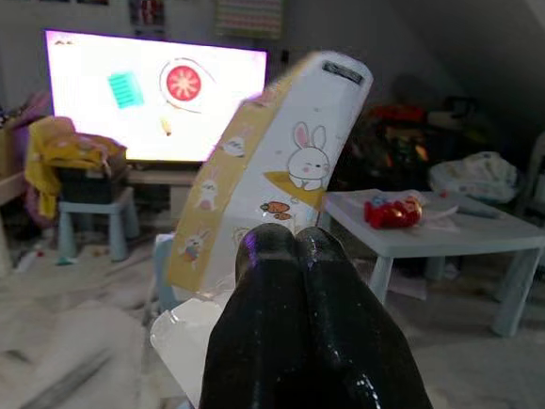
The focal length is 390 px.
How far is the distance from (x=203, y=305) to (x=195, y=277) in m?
0.011

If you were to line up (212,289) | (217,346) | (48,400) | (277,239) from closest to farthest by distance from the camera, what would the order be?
(217,346) → (277,239) → (212,289) → (48,400)

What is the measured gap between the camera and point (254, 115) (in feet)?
0.472

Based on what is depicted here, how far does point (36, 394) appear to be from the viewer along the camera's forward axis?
1050mm

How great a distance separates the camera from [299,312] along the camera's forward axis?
66 millimetres

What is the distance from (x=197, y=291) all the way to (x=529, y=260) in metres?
1.571

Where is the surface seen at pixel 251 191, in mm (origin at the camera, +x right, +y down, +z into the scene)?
(-7, -5, 134)

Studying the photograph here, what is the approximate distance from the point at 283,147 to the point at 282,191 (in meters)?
0.016

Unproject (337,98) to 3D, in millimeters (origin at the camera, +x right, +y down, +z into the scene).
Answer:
(23, -38, 137)

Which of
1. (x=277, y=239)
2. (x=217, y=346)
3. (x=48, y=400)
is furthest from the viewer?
(x=48, y=400)

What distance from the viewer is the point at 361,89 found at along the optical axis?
14.1cm

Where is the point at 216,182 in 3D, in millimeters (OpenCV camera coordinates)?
(-21, -8, 142)

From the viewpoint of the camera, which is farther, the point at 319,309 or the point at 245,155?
the point at 245,155

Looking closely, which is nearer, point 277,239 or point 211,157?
point 277,239

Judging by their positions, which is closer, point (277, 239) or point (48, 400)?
point (277, 239)

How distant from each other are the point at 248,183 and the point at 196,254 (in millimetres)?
32

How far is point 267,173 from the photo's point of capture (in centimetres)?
13.4

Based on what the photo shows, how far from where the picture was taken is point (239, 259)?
10.0 centimetres

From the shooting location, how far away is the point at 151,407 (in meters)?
1.050

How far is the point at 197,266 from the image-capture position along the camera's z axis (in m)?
0.138

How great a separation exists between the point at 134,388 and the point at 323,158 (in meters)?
1.197

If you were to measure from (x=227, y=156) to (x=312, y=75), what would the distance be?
0.043 m

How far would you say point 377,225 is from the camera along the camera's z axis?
123.5 centimetres
